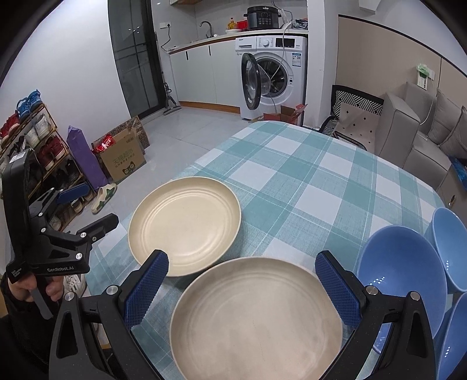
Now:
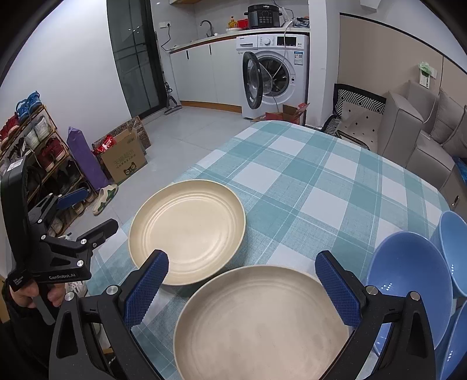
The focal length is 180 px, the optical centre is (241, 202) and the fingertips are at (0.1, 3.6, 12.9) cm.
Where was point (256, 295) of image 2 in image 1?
[251, 287]
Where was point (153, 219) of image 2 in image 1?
[152, 215]
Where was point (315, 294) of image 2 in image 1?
[309, 286]
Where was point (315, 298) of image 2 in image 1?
[309, 291]
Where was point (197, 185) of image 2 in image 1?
[195, 182]
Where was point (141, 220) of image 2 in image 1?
[140, 216]
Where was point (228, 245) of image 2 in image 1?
[224, 239]
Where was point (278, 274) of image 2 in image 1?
[272, 266]
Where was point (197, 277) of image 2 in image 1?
[193, 269]
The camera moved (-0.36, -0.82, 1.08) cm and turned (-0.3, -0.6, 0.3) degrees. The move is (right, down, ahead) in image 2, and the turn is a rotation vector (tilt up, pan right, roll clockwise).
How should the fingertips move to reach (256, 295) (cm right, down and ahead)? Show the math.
Match in image 1: (251, 287)
Lens distortion: too large to triangulate
Estimated depth ≈ 19.7 cm
Right of the camera ≈ 1.9 cm
Down from the camera ≈ 11.3 cm
Offset = (right, down, depth) - fingertips = (1.9, 11.3, 19.7) - (0.1, 3.6, 12.9) = (1.8, 7.7, 6.8) cm
Between the fingers? no
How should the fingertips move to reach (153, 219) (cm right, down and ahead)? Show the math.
Match in image 1: (152, 215)
Lens distortion: small
Without the rotation = (152, 215) rotated by (0.3, 0.6, -0.3) degrees = (154, 214)
Parallax in y = 214 - 219 = -5 px, too small to triangulate
Estimated depth ≈ 29.2 cm
Right of the camera ≈ -15.6 cm
Down from the camera ≈ 3.0 cm
Offset = (right, down, depth) - fingertips = (-15.6, 3.0, 29.2) - (0.1, 3.6, 12.9) = (-15.7, -0.6, 16.3) cm
Between the fingers? no
